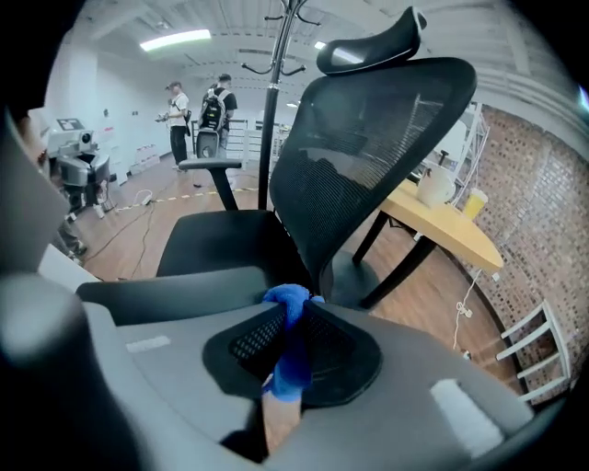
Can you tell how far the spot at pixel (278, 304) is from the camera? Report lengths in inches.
3.8 in.
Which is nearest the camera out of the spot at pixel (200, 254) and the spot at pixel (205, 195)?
That would be the spot at pixel (200, 254).
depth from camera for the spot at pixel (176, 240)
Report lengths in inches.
The spot at pixel (176, 240) sits about 16.6 in away.
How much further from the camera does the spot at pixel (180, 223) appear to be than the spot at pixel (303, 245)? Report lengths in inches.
I'd say 6.3 in.
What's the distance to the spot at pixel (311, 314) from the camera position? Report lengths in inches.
3.7 in.
